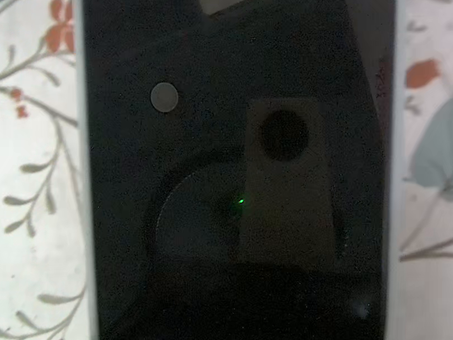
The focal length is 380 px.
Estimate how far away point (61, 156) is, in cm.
11.0
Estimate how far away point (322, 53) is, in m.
0.089
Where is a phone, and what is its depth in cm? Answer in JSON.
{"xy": [236, 1], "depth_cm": 9.1}
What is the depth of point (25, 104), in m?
0.111
